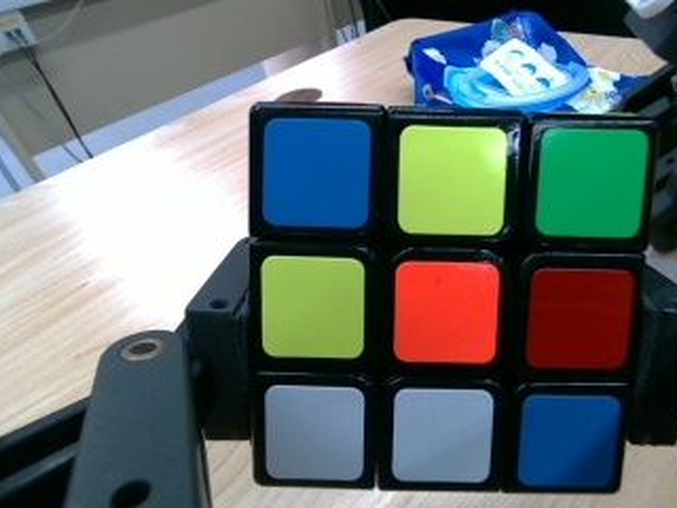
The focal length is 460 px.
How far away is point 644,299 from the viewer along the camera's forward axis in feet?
0.220

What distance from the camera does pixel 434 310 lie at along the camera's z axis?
0.227 ft

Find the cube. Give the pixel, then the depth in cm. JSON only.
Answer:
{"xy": [449, 310], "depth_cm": 6.9}

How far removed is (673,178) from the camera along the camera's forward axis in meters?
0.154

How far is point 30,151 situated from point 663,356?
1.619m

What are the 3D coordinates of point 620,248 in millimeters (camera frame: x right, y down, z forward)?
(42, -1, 65)

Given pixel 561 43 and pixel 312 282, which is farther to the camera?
pixel 561 43

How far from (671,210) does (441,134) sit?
5.42 inches

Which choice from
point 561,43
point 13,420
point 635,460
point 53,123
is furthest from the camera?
point 53,123

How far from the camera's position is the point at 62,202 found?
0.381m

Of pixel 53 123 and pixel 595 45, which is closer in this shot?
pixel 595 45

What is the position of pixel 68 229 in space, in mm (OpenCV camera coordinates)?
(-193, -18, 344)

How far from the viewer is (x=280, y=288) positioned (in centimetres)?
7.2

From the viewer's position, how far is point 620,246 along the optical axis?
0.065 meters

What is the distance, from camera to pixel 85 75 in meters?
1.367

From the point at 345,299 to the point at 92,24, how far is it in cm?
157.7

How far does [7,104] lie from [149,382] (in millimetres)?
1546

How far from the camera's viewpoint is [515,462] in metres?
0.070
